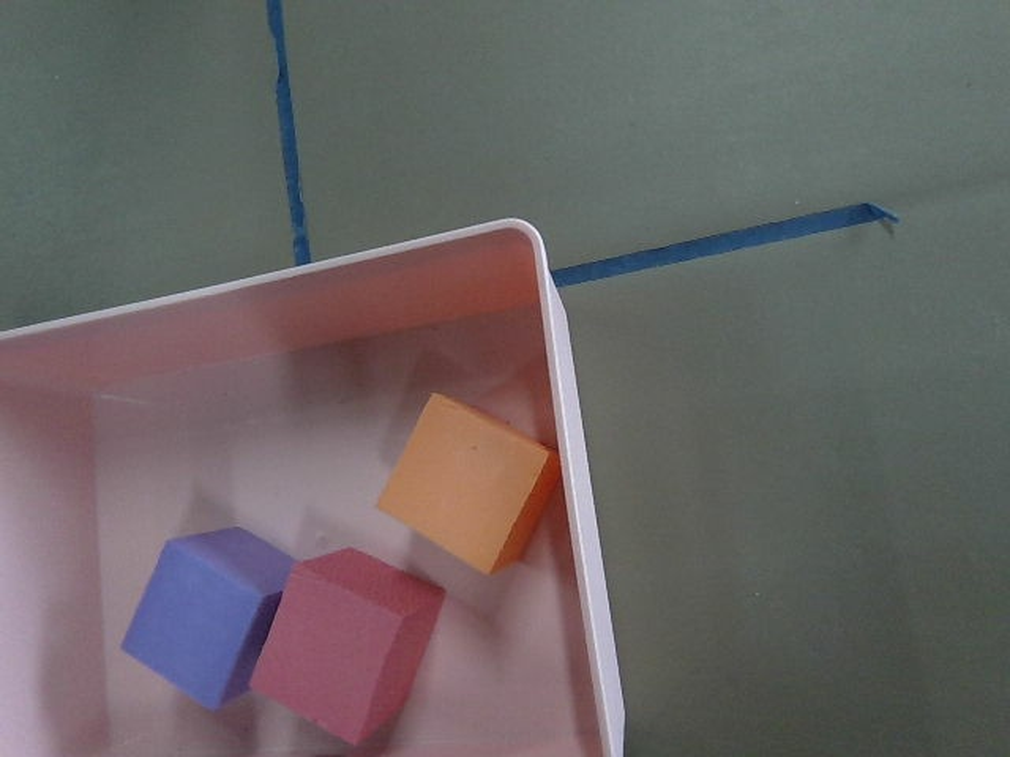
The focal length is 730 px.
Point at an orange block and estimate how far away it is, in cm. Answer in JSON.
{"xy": [471, 484], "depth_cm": 32.9}
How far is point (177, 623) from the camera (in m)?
0.358
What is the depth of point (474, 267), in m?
0.331
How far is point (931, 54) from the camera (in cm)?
36.1
